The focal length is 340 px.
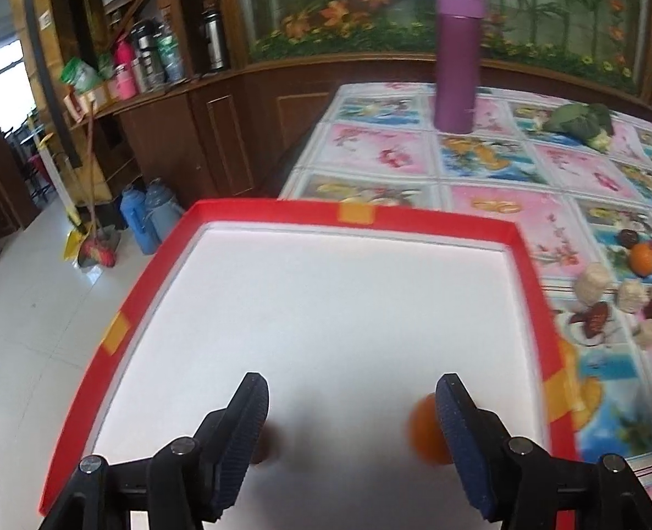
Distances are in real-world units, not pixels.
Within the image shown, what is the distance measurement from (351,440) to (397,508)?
42 mm

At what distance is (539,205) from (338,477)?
12.14 inches

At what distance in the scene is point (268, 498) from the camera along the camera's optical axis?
13.0 cm

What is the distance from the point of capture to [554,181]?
0.324 metres

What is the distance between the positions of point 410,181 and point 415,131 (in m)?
0.149

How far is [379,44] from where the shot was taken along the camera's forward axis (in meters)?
1.123

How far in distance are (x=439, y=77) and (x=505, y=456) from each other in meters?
0.462

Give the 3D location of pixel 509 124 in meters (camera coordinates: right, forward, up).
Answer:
(0.291, 0.458, 0.235)

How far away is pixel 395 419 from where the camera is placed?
15.6 centimetres

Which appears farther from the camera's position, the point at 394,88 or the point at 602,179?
the point at 394,88

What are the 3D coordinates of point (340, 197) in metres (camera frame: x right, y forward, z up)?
(0.013, 0.319, 0.065)

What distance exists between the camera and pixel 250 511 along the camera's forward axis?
0.126 meters

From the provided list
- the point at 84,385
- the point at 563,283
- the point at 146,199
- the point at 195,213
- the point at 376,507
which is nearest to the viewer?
the point at 376,507

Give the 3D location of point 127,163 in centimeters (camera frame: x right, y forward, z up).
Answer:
(-122.5, 176.3, 63.8)

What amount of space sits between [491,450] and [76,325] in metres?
1.800

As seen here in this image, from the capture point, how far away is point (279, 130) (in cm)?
141.1

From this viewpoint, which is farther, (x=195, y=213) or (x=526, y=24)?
(x=526, y=24)

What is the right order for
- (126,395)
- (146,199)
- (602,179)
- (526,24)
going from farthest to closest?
(146,199) → (526,24) → (602,179) → (126,395)

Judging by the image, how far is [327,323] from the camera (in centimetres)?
20.4

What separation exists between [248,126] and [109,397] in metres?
1.440

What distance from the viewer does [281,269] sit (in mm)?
242

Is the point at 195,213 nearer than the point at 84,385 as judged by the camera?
No

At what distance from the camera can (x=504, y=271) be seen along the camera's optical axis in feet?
0.744
